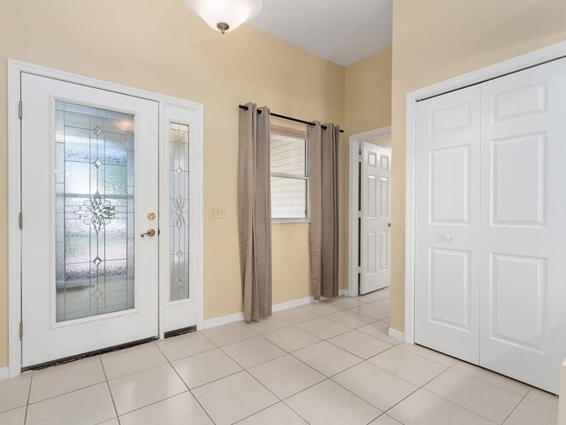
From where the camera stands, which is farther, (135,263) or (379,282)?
(379,282)

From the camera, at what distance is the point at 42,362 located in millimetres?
1959

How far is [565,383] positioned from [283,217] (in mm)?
2769

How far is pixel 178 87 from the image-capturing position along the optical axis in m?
2.62

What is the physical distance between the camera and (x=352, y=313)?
3352 millimetres

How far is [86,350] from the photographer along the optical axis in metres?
2.14

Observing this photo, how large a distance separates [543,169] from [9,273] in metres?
3.47

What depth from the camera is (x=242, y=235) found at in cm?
300

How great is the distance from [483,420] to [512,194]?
4.46 feet

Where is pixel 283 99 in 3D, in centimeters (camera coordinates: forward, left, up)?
(340, 2, 128)

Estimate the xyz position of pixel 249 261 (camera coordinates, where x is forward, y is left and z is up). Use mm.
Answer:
(2958, 350, -491)

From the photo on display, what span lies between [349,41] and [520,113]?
2088mm

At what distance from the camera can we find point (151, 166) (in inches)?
96.0

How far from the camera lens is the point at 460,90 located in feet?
7.72

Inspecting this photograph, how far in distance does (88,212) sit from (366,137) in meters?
3.18

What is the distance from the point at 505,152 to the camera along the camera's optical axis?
2130mm

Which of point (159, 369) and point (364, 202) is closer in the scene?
point (159, 369)

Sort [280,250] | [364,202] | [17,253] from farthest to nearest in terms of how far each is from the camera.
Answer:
[364,202]
[280,250]
[17,253]

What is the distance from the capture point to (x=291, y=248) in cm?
351

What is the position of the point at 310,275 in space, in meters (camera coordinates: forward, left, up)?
(3.70, -0.32, -0.77)

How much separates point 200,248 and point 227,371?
1108 millimetres

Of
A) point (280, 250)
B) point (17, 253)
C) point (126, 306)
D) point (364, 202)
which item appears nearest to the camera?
point (17, 253)

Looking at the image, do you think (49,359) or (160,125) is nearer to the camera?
(49,359)
